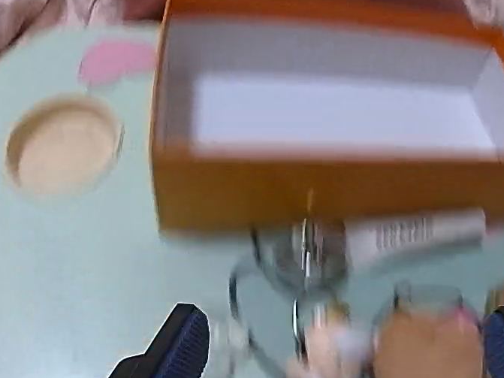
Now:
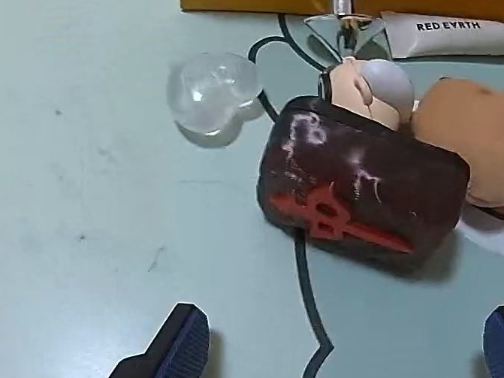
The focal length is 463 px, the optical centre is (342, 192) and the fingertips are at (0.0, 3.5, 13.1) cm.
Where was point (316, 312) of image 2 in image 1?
out of view
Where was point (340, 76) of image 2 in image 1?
[314, 343]
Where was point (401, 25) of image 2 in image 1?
[362, 240]
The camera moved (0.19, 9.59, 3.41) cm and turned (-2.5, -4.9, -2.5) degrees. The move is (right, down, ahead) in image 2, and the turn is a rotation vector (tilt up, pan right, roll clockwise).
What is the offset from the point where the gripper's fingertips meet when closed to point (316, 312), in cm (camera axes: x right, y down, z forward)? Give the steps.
In image 1: out of view, so can't triangulate
Depth ≈ 14.2 cm
Right of the camera = (x − centre x) × depth / focal length = (316 − 342) × 14.2 / 463 = -0.8 cm
Down from the camera = (y − centre y) × depth / focal length = (312 − 192) × 14.2 / 463 = 3.7 cm
Offset = (right, down, depth) − fingertips = (-0.8, 3.7, 14.2) − (0.0, 3.5, 13.1) = (-0.8, 0.2, 1.1) cm
Between the fingers? maybe
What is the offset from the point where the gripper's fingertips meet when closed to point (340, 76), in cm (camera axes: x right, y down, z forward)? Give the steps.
In image 1: (314, 343)
Lens distortion: small
Corrected for the turn = (314, 343) rotated by (2.5, 4.9, 2.5) degrees = (348, 320)
Disparity in y = 320 − 76 = 244 px
Pixels from centre = 320 − 192 = 128 px
Depth = (focal length × move down − pixels from centre × move ahead) / disparity = (463 × 9.59 − 128 × 3.41) / 244 = (4440.17 − 436.48) / 244 = 4003.69 / 244 = 16.4 cm
Right of the camera = (x − centre x) × depth / focal length = (340 − 342) × 16.4 / 463 = -0.1 cm
Down from the camera = (y − centre y) × depth / focal length = (76 − 192) × 16.4 / 463 = -4.1 cm
Offset = (right, down, depth) − fingertips = (-0.1, -4.1, 16.4) − (0.0, 3.5, 13.1) = (-0.1, -7.6, 3.3) cm
Between the fingers? no
